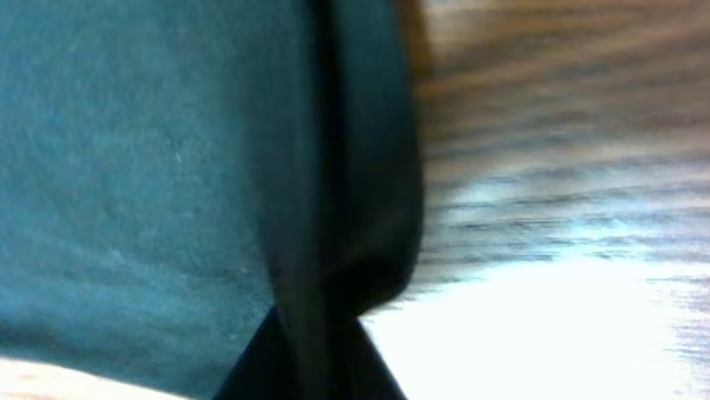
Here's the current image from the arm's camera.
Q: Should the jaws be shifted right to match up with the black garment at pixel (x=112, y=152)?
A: No
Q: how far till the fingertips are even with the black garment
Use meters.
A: The black garment is 0.011 m ahead.
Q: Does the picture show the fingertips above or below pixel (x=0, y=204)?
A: The fingertips appear below pixel (x=0, y=204) in the picture.
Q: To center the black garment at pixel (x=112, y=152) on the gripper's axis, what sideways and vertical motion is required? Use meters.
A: You'd move 0.035 m to the left and 0.031 m up.
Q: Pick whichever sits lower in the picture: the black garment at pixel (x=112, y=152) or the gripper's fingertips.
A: In the picture, the gripper's fingertips appear lower than the black garment at pixel (x=112, y=152).
